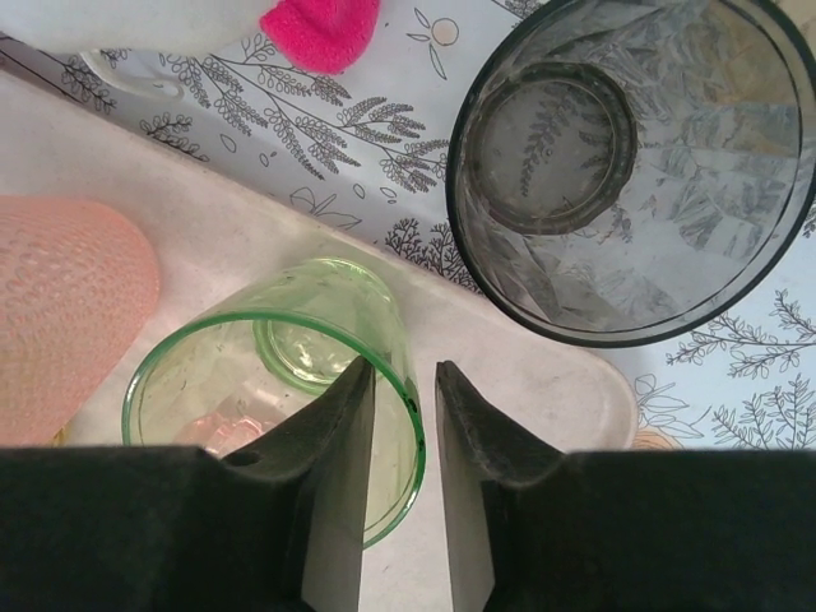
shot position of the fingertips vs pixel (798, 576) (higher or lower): higher
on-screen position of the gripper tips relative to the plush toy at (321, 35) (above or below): below
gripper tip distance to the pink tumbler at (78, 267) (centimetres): 9.5
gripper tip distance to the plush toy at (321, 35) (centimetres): 9.5
